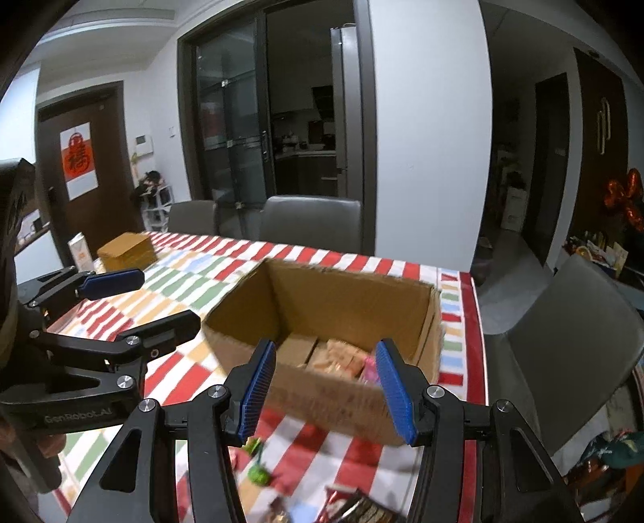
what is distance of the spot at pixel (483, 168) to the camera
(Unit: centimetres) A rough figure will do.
Roughly 97 centimetres from the viewpoint.
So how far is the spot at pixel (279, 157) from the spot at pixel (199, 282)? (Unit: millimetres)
About 3083 millimetres.
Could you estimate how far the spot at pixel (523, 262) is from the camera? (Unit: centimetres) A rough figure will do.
I'd estimate 195 centimetres.
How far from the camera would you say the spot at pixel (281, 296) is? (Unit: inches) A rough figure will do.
It's about 14 inches away.
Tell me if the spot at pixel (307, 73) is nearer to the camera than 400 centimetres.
Yes
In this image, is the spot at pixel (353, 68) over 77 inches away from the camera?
No
